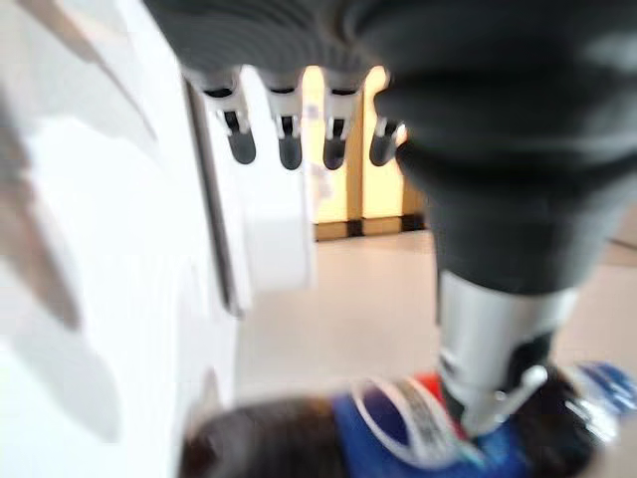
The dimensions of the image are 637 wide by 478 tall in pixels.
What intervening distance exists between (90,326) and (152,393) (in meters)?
0.04

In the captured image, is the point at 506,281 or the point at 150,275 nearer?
the point at 506,281

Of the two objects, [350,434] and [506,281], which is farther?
[350,434]

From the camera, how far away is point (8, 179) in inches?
1.93

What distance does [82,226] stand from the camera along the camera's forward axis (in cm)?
7.0

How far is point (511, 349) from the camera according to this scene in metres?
0.07

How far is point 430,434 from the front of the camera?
11.6 centimetres

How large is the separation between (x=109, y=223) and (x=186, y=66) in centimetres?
4.8

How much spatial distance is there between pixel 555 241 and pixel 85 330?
0.10m

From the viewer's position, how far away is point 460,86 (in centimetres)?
4.7

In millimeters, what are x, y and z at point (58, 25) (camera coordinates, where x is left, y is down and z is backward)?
(56, -48, -63)

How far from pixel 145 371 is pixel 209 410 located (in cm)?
10.4

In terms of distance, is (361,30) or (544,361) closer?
(361,30)

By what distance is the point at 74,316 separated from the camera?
0.07 metres

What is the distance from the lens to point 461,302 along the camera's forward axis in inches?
2.88

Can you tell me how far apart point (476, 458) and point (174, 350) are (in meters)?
0.12

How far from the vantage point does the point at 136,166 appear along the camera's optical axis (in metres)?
0.10

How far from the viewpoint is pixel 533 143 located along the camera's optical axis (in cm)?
4.7

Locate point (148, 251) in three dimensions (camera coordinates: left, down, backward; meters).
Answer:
(0.062, -0.002, -0.109)

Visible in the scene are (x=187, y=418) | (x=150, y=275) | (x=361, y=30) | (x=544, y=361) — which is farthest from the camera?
(x=187, y=418)

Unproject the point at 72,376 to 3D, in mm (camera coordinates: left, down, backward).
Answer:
(52, 25, -63)

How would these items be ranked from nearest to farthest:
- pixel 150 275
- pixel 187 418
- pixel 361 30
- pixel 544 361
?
pixel 361 30 → pixel 544 361 → pixel 150 275 → pixel 187 418

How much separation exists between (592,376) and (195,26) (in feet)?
0.60
